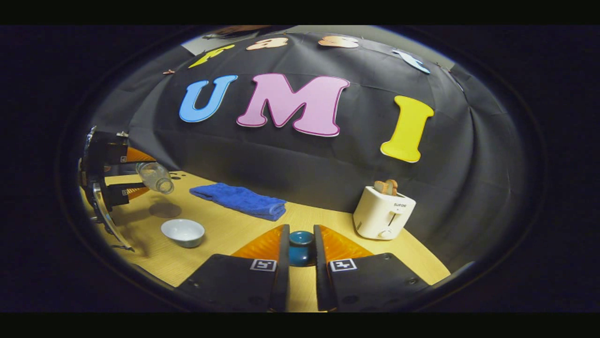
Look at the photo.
* **the table at (x=225, y=234) / the spot at pixel (x=335, y=266) distance (cm):** 31.3
* **the spot at pixel (x=384, y=84) depth from viewpoint (cm):** 45.2
* **proximity winner the spot at pixel (x=201, y=166) vs the table at (x=225, y=234):** table at (x=225, y=234)
* **the spot at pixel (x=407, y=79) camera range (cm):** 42.2
* **the spot at pixel (x=256, y=69) camera distance (cm):** 53.3
* **distance from camera to the spot at pixel (x=335, y=266) (cm):** 6.5
* **depth offset the spot at pixel (x=241, y=77) relative to the spot at pixel (x=392, y=240) (cm):** 18.3
* **the spot at pixel (x=407, y=79) to the spot at pixel (x=201, y=166) dist (cm):** 112.1
